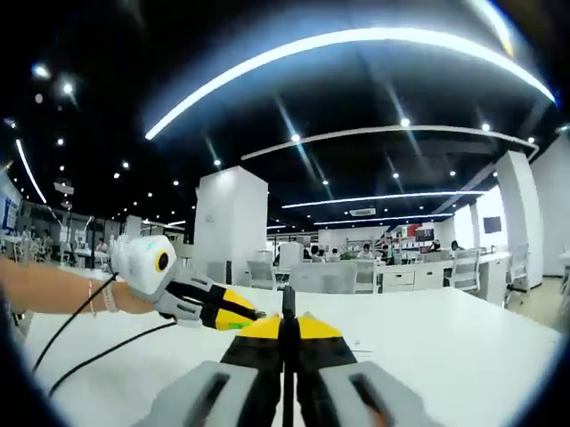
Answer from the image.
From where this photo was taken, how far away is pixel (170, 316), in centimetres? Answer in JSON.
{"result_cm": 18.6}
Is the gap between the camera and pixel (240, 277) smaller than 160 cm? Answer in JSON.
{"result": false}
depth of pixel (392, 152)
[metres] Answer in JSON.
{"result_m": 2.970}
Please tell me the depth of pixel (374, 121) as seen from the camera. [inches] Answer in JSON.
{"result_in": 91.1}
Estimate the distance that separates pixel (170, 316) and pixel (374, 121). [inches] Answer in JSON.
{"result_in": 122.9}
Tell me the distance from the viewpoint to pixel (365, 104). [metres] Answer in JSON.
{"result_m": 2.017}
